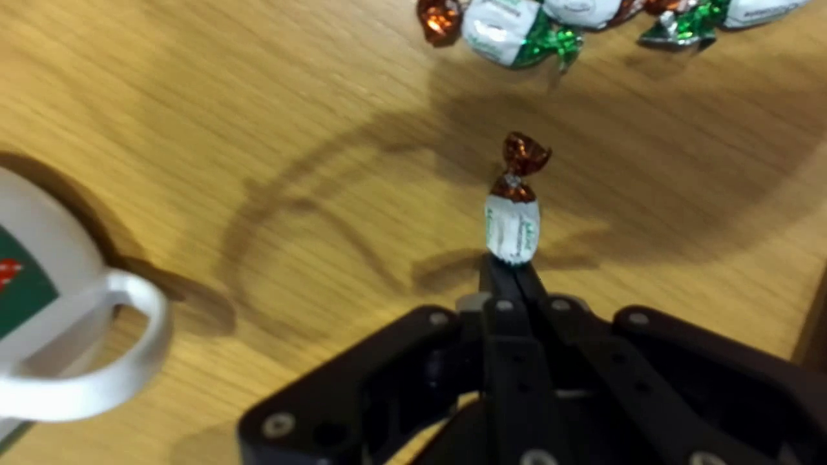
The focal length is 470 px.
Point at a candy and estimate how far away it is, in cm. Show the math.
Pixel: (512, 210)
Edge pixels: (506, 262), (524, 135)
Size in pixels = √((524 - 506)² + (262 - 135)²) = 128 px
Actual size ≈ 4.4 cm
Distance = focal length · actual size / size in pixels = 470 · 4.4 / 128 = 16.2 cm
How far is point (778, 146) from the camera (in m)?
0.16
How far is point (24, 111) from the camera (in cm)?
19.8
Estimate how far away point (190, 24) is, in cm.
17.2
